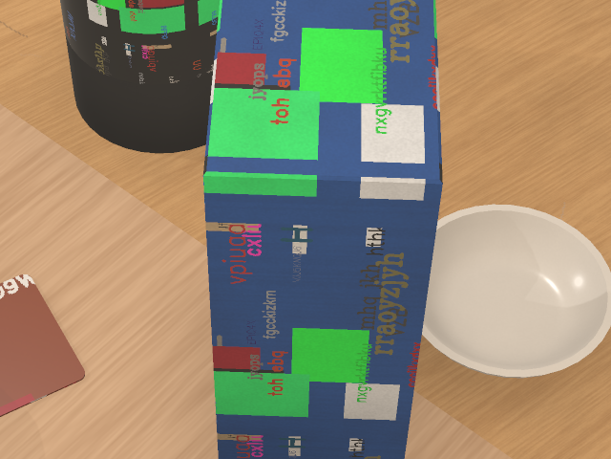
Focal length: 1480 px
Depth to the spot at pixel (76, 162), please. Use centimeters.
=> about 59.9 cm
Estimate the distance between the camera and the bowl at (515, 292). Use centimeters.
=> about 55.7 cm
Give me the range from the camera to the spot at pixel (443, 74). Use centimeters.
=> about 63.4 cm
i need the depth for the spot at pixel (516, 440)
Use centimeters.
=> about 52.1 cm
how far past the spot at pixel (389, 254) is the spot at pixel (457, 363), depth-wise
Use centimeters.
=> about 15.1 cm
How far away does the spot at pixel (488, 452) sit from the point where this was shot (centimeters)?
=> about 51.8 cm
How far does the camera sit from the spot at pixel (453, 36) (centimeters)?
=> about 64.9 cm
